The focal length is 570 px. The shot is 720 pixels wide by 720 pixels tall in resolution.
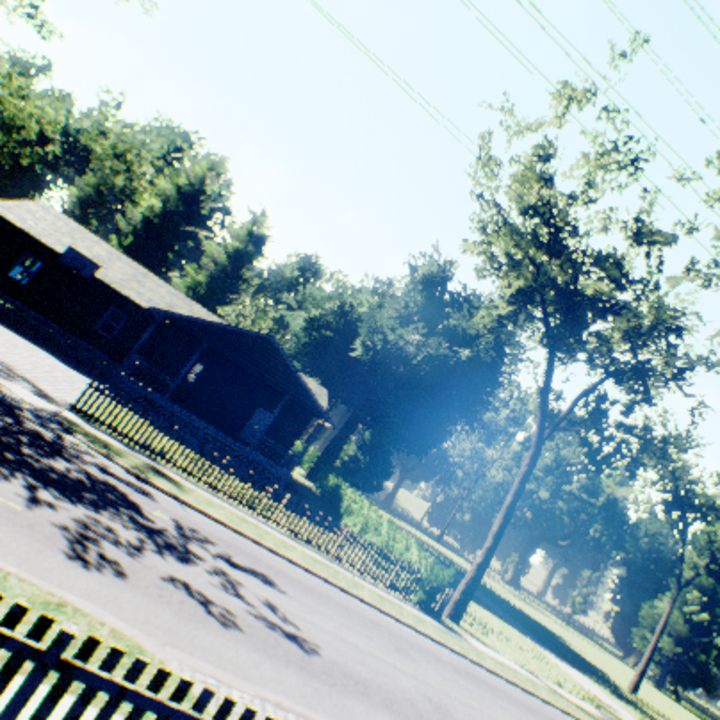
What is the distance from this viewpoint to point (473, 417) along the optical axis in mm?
61261

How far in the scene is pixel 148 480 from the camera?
16.5 meters

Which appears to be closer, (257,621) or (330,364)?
(257,621)

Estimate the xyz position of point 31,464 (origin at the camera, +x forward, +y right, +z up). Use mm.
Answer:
(12433, -6415, -2102)

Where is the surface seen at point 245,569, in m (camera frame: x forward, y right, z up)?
(13.78, -2.58, -4.91)

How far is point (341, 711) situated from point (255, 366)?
23802 millimetres

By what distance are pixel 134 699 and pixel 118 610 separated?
13.7 feet

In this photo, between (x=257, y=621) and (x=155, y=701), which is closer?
(x=155, y=701)

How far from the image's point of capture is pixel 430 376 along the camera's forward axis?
46.1 m

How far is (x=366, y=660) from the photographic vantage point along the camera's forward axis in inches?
484

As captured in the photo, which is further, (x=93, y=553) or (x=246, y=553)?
(x=246, y=553)

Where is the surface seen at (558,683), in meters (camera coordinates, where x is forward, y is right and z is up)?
(23.94, 8.83, -14.32)

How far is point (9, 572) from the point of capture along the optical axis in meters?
7.62

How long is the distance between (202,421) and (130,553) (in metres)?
20.6

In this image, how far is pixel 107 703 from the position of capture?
4626 mm

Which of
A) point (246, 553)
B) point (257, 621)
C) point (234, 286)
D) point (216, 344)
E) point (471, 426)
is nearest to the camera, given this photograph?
point (257, 621)

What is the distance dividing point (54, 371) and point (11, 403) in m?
10.4

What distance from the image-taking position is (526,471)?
82.1ft

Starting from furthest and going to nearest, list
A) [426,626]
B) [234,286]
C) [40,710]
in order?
[234,286] > [426,626] > [40,710]

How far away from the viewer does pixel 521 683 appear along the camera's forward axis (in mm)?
18893

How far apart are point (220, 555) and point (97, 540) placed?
3.81 m

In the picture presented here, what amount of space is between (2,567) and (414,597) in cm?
1667

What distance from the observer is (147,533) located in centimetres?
1229
